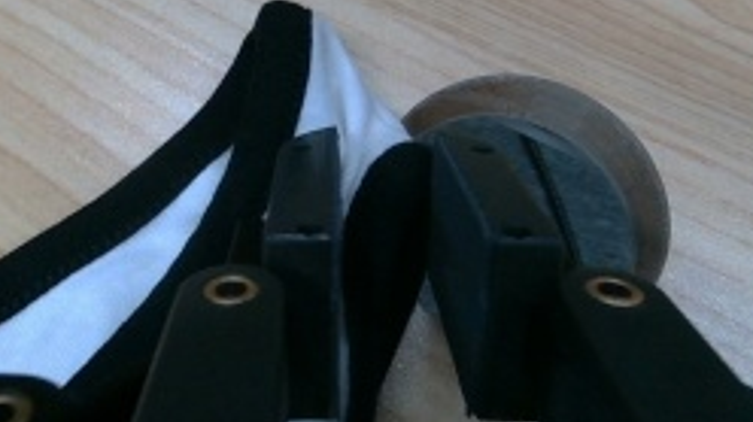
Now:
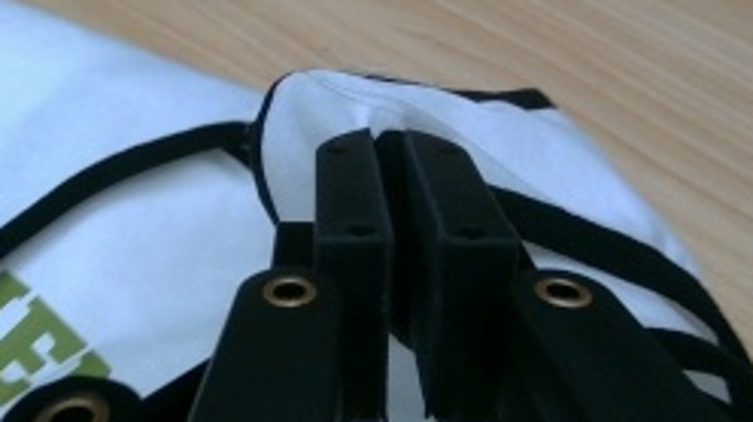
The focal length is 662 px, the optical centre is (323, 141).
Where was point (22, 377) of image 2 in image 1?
out of view
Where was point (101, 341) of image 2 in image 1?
out of view
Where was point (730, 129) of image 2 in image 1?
hidden
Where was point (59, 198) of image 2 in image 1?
out of view
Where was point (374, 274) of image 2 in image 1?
on the gripper
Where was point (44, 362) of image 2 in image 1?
out of view
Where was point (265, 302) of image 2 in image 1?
on the gripper
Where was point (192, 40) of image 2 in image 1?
out of view
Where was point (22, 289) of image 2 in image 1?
out of view
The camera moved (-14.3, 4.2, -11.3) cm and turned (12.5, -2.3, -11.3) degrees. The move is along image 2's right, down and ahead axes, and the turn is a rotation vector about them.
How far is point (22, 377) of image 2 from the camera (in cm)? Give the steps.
Same point in image 1: out of view, so can't triangulate
Estimated depth ≈ 16.3 cm
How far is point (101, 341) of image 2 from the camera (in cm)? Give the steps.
Same point in image 1: out of view, so can't triangulate
Estimated depth ≈ 16.9 cm
